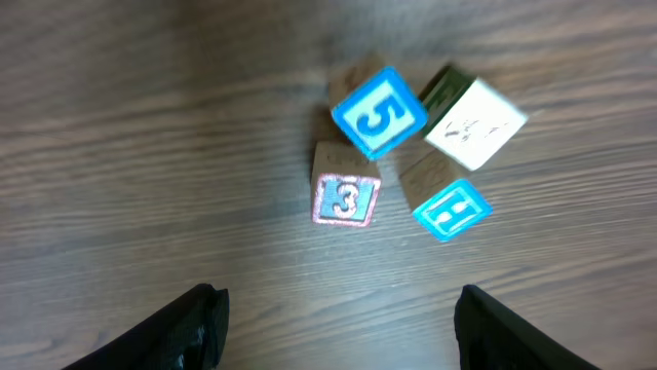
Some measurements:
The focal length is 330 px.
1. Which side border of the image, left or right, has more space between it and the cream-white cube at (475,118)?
left
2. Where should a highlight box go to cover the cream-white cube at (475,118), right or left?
right
